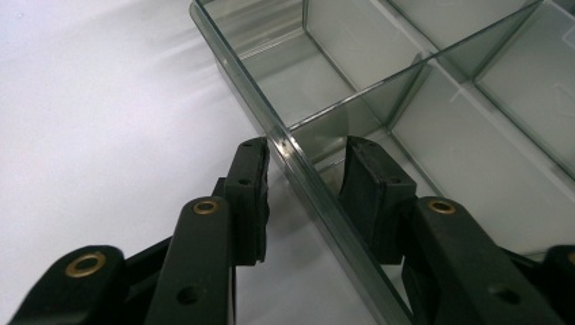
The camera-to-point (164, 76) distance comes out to 13.3 cm.
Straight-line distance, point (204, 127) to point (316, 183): 7.1 cm.
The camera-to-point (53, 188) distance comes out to 11.1 cm.
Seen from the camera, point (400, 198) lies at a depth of 7.0 cm.
